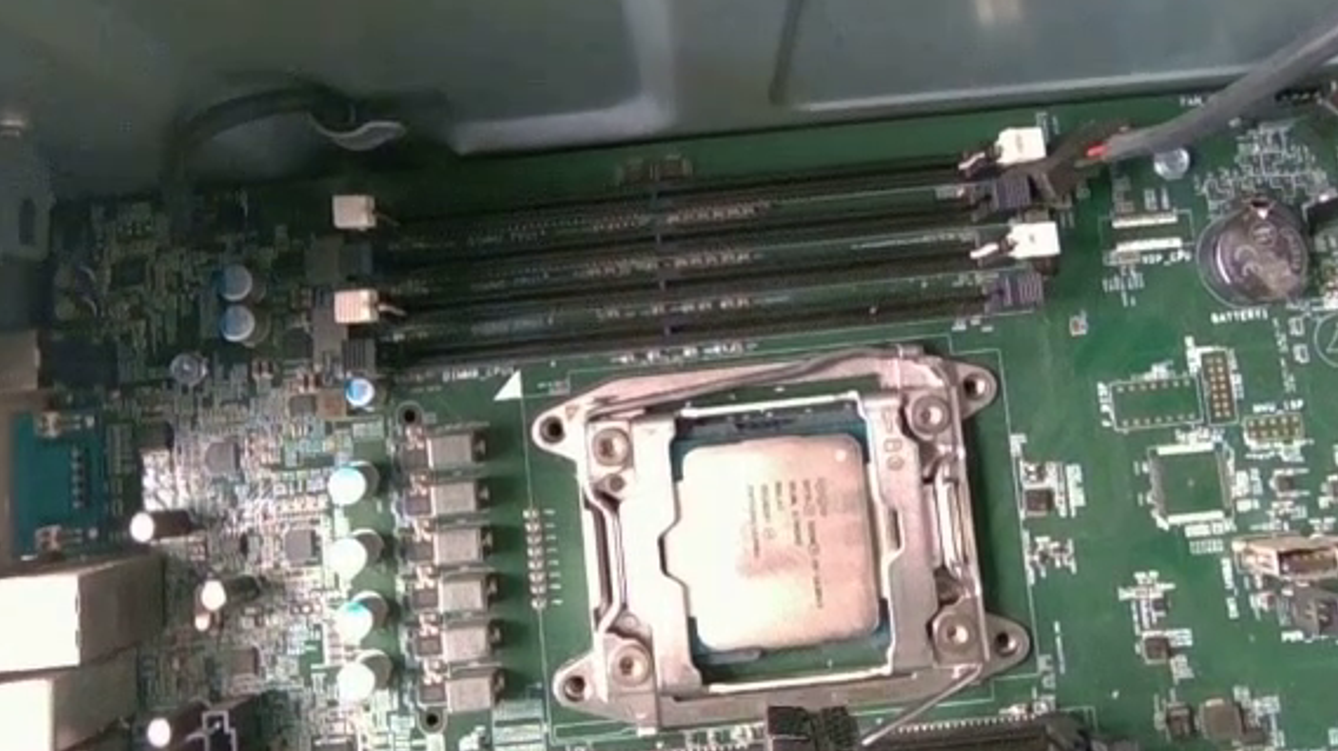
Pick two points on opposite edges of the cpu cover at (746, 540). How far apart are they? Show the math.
Physical size ≈ 8.3 cm
Edges: (587, 557), (972, 517)
Apparent size = √((972 - 587)² + (557 - 517)²) = 387 px
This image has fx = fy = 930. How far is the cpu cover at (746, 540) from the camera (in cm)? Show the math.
Depth = focal length · physical size / apparent size = 930 · 8.3 / 387 = 19.9 cm
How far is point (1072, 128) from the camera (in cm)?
21.5
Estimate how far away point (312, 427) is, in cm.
20.9
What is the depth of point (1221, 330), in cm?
20.9
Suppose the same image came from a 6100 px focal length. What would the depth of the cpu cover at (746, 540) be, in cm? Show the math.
Depth = focal length · physical size / apparent size = 6100 · 8.3 / 387 = 130.8 cm
